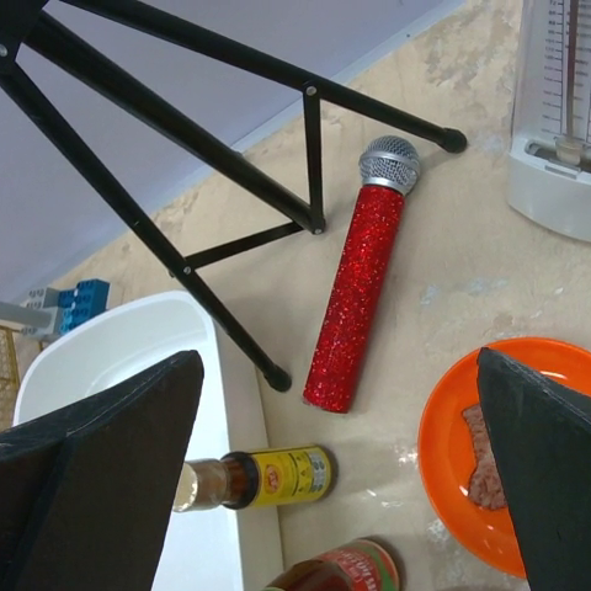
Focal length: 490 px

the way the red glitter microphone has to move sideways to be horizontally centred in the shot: left.
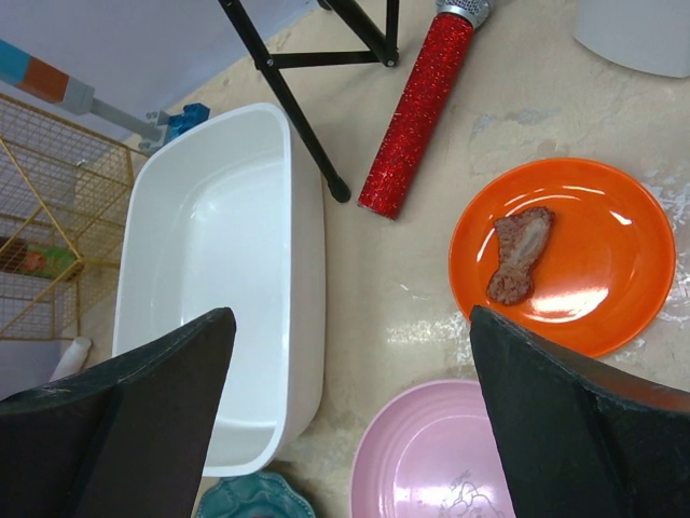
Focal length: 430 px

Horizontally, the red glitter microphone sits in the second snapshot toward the right.
